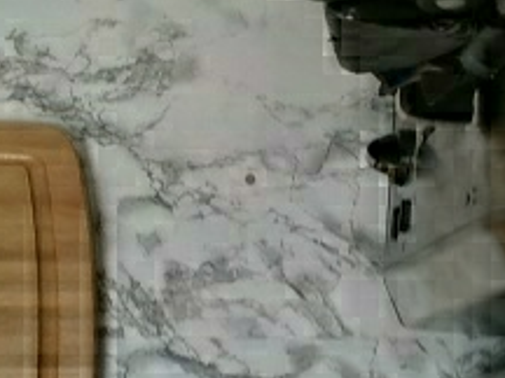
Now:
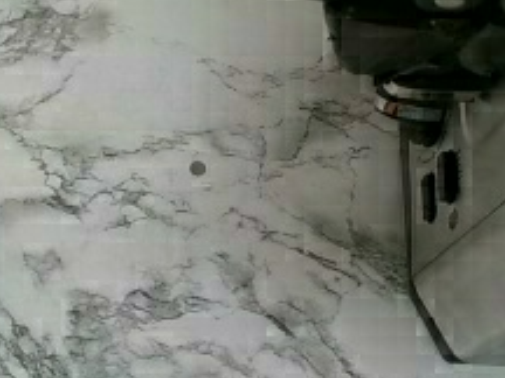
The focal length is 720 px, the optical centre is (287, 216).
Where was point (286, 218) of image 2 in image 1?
[307, 217]
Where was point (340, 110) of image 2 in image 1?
[353, 138]
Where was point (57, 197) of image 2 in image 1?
[158, 196]
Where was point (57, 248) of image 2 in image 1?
[157, 231]
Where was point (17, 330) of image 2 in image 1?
[133, 284]
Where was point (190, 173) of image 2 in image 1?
[245, 182]
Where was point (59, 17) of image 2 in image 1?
[161, 62]
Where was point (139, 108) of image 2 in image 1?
[213, 133]
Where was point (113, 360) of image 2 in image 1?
[190, 307]
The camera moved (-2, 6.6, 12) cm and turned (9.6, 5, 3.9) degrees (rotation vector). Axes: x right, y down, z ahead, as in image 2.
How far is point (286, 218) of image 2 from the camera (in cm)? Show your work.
Match in image 1: (307, 217)
Lens distortion: small
Without the rotation = (307, 217) rotated by (-9.6, -5, -3.9) degrees = (248, 340)
Shift in y = 340 - 218 = 122 px
Pixels from centre = 340 - 216 = 124 px
Depth = (focal length × move down - pixels from centre × move ahead) / shift = (720 × 6.6 - 124 × 12) / 122 = (4752 - 1488) / 122 = 3264 / 122 = 26.8 cm
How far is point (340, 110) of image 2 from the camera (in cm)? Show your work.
Match in image 1: (353, 138)
Lens distortion: small
Without the rotation = (353, 138) rotated by (-9.6, -5, -3.9) degrees = (288, 257)
Shift in y = 257 - 110 = 147 px
Pixels from centre = 257 - 216 = 41 px
Depth = (focal length × move down - pixels from centre × move ahead) / shift = (720 × 6.6 - 41 × 12) / 147 = (4752 - 492) / 147 = 4260 / 147 = 29.0 cm
